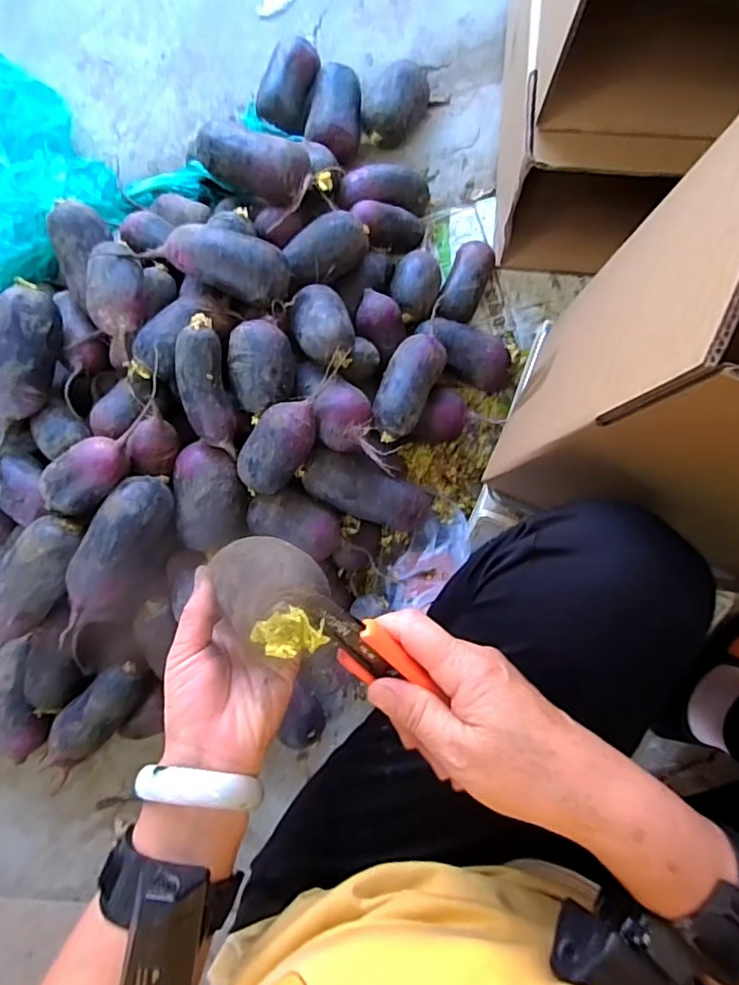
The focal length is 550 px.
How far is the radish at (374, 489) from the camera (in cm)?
64.6
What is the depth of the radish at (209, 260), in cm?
60.4
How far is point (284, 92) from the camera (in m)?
0.72
